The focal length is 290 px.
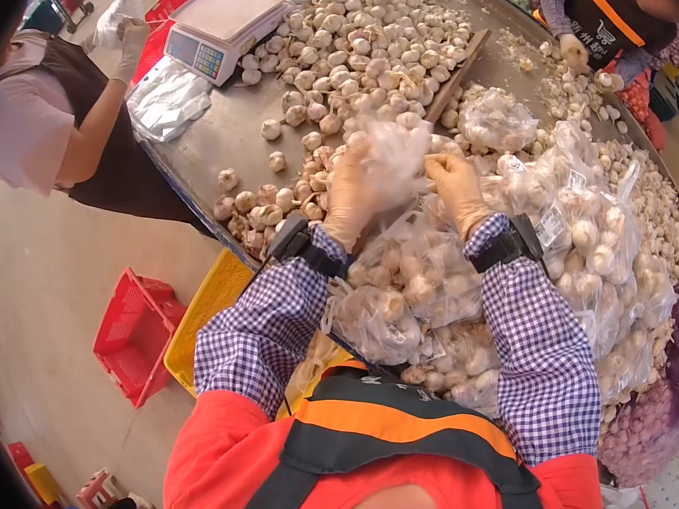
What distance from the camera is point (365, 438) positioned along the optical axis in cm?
22.3

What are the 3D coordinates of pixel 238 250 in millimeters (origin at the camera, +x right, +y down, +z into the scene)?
(-189, -7, 510)

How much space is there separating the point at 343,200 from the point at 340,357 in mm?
532

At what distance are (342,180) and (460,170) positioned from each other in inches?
6.66

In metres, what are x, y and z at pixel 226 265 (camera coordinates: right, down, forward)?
(-0.283, 0.029, 0.676)

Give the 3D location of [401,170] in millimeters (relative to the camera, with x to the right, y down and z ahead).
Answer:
(88, -121, 392)

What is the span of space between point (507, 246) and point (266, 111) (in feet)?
1.983

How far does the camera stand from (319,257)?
0.382 m

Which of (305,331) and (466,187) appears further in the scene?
(305,331)

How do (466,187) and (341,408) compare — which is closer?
(341,408)

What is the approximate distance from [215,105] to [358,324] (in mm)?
650

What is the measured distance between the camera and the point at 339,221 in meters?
0.392

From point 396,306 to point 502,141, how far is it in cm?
42.6

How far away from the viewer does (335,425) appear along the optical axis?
23.4 cm

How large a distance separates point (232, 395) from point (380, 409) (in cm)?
15.5

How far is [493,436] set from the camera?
212mm

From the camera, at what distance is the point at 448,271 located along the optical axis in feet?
1.427

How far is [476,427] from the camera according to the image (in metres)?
0.215

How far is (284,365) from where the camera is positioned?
1.174ft

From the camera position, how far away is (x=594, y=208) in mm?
313
